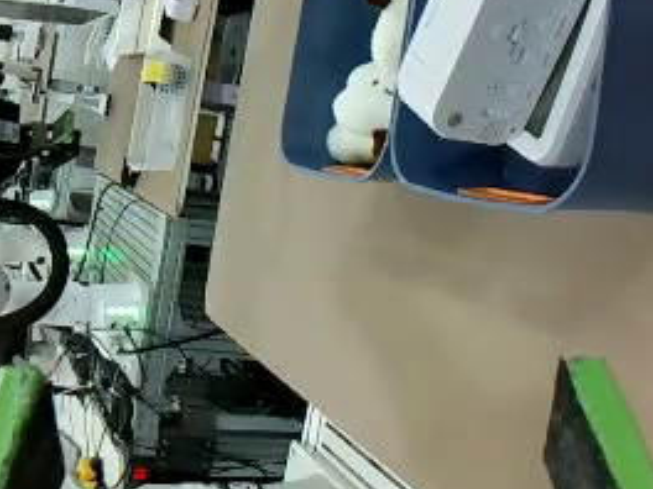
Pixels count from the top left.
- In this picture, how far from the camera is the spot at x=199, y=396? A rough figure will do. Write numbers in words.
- Two hundred sixty-six centimetres.
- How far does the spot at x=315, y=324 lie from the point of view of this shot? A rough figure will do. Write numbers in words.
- Eighty-nine centimetres.
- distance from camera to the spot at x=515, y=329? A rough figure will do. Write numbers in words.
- Sixty centimetres.
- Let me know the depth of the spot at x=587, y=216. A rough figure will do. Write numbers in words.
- Fifty-five centimetres.
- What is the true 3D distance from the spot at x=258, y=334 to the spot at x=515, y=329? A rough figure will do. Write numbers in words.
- Forty-seven centimetres.
